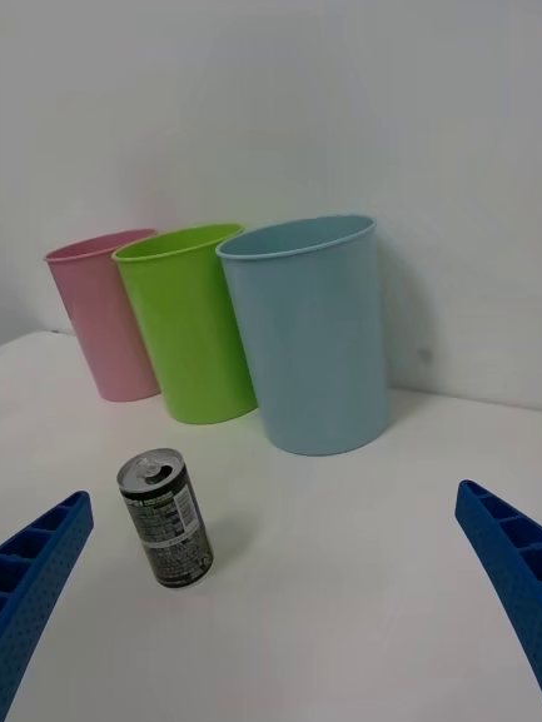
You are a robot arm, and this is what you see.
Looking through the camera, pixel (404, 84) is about 46.7 cm away.
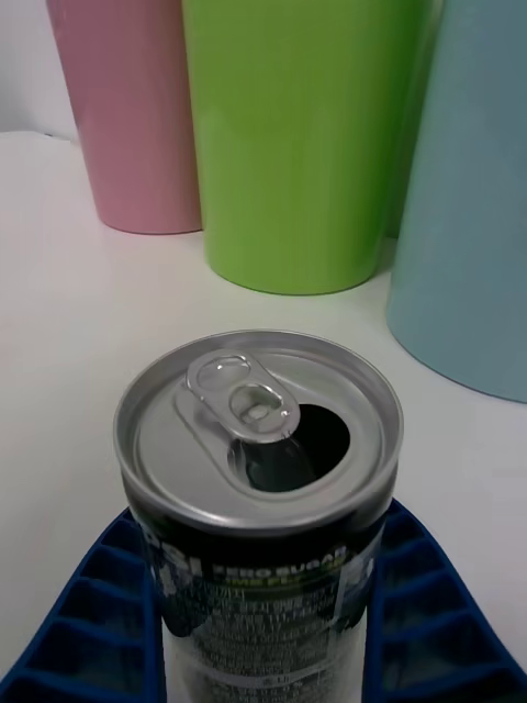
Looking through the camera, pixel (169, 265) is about 36.0 cm away.
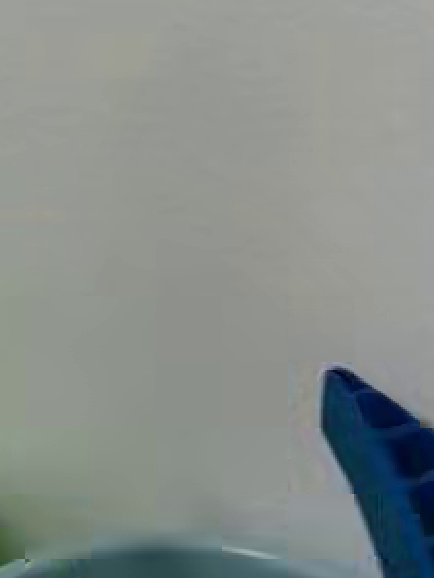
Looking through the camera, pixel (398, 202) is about 17.7 cm away.
